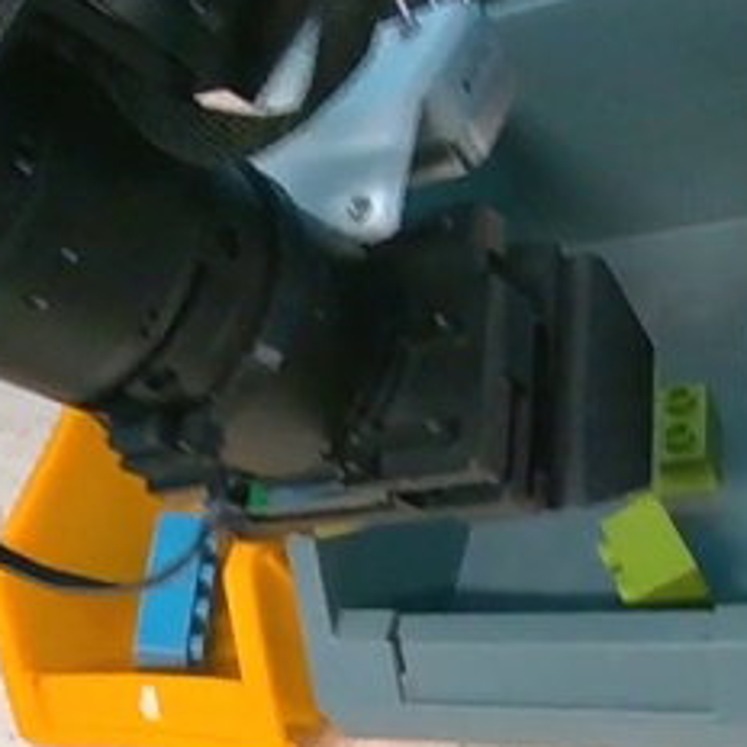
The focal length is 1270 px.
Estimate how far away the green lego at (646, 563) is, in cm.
37.4
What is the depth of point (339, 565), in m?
0.383
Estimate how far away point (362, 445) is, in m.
0.260
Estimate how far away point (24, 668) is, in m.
0.457
